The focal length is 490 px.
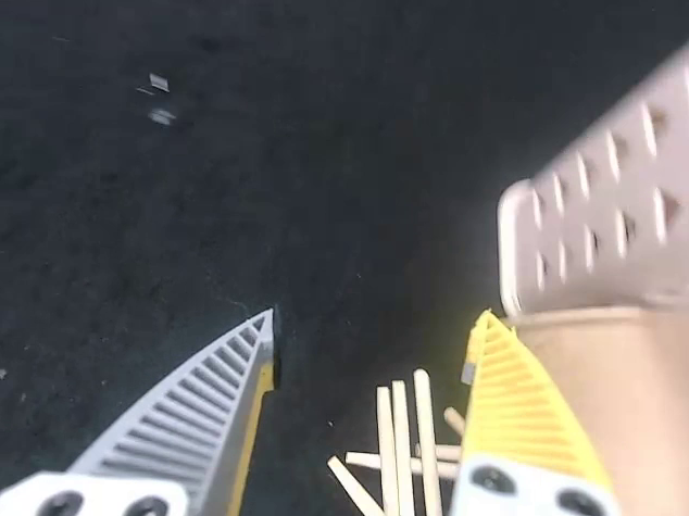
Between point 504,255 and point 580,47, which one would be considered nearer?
point 504,255

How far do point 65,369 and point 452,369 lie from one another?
0.498ft

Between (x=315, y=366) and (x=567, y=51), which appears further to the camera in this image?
(x=567, y=51)

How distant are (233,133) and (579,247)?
0.490 ft

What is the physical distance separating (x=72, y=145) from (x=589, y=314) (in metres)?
0.213

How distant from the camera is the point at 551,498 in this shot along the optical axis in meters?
0.074

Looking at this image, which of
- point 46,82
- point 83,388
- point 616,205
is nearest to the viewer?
point 616,205

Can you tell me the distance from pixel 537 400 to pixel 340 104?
0.560 feet

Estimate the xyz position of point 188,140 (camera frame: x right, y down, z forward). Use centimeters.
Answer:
(-7.0, -5.2, 21.8)

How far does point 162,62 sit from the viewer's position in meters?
0.229

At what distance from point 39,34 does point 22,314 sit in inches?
5.26

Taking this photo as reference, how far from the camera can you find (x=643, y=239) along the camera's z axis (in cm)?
13.1

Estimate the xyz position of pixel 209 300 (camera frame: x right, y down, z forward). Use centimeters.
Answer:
(-5.5, 1.7, 20.1)

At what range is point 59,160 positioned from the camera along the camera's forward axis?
0.689 ft

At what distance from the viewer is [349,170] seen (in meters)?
0.222

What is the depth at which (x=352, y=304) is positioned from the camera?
0.676ft

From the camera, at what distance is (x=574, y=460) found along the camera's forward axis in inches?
3.28

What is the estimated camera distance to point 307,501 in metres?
0.185

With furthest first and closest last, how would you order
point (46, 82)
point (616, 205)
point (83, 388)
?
point (46, 82) → point (83, 388) → point (616, 205)

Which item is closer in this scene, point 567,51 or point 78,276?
point 78,276

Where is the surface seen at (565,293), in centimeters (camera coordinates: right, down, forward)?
(7.3, 1.2, 16.6)

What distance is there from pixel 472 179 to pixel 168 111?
141 mm

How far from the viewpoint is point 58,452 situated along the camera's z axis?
181mm
